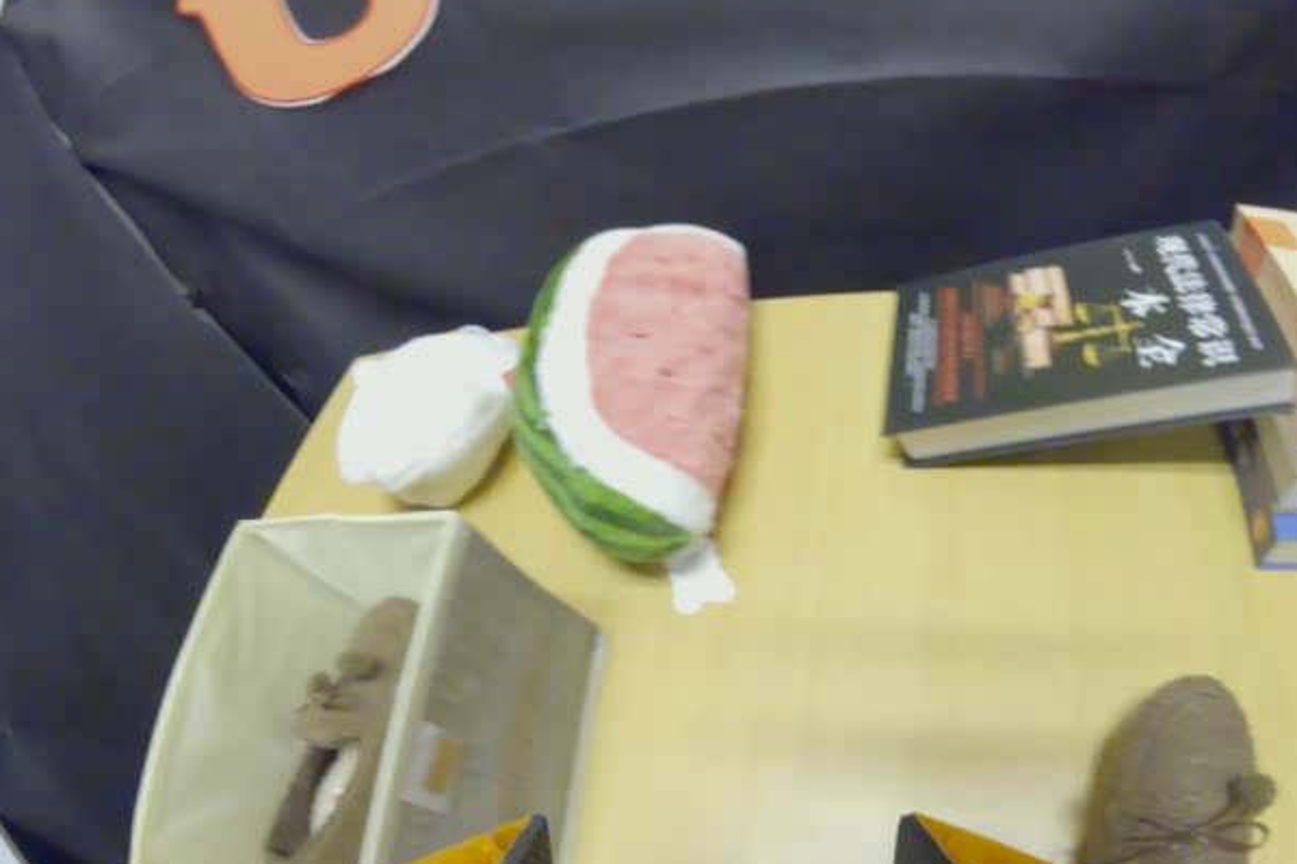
What does the watermelon-slice plush measure across in metres?
=> My estimate is 0.138 metres.
Calculate the distance from the watermelon-slice plush at (642, 315) to the storage box at (507, 657). Measure in metres.
=> About 0.258 metres apart.
